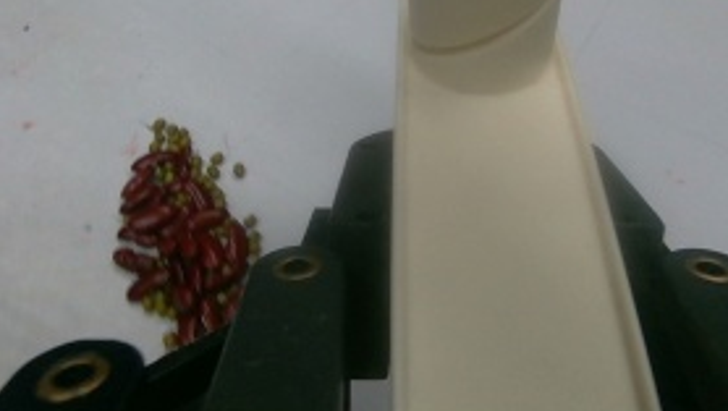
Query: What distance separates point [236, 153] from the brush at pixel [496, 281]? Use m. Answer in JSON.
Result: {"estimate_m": 0.179}
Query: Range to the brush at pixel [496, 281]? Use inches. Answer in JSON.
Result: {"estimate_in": 2.9}
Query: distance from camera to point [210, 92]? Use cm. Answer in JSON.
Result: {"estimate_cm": 25.5}
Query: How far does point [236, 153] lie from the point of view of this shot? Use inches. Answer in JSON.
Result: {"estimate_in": 9.3}
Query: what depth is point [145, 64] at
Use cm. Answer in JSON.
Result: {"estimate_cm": 26.3}
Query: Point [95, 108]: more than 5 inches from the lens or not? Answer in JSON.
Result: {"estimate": true}
